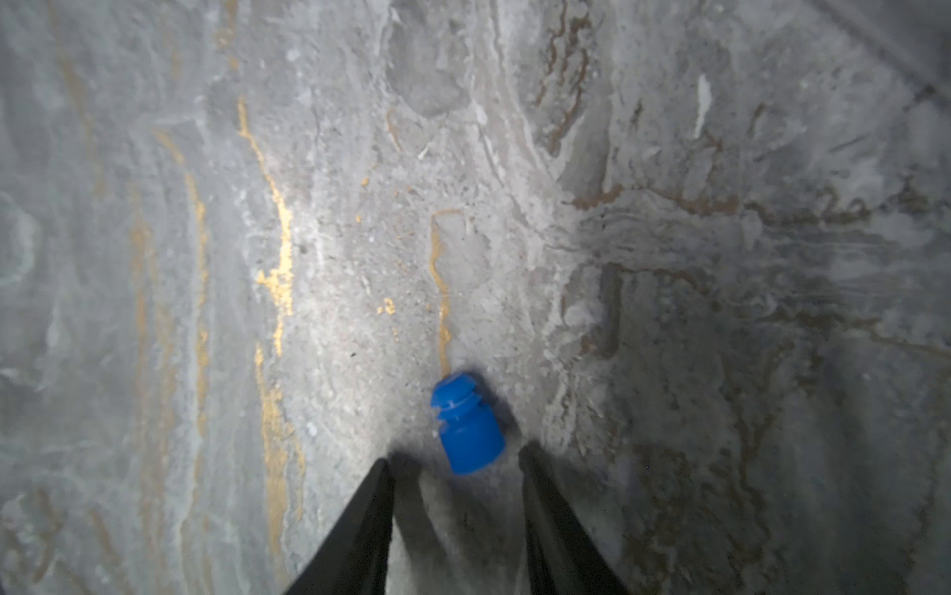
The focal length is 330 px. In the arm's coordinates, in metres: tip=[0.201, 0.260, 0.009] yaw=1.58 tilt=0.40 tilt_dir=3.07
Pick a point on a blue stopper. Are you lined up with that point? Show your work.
Blue stopper: pixel (470, 435)
Going straight down, the gripper lands at: (462, 476)
Offset right in the image ~ 0.001 m
Offset up in the image ~ 0.017 m
Image right, in the arm's axes = (cos(yaw), sin(yaw)) = (cos(1.58), sin(1.58)) = (-0.009, 1.000)
Image up, in the arm's axes = (-sin(yaw), cos(yaw)) = (-1.000, -0.009)
Move = offset right * image right + offset up * image up = 0.001 * (-0.009, 1.000) + 0.017 * (-1.000, -0.009) = (-0.017, 0.001) m
Target = tip + move = (0.201, 0.260) + (-0.017, 0.001) = (0.184, 0.261) m
Length of the move = sqrt((-0.017)**2 + 0.001**2) = 0.017 m
Lined up (within 0.02 m)? 0.017 < 0.02, so yes
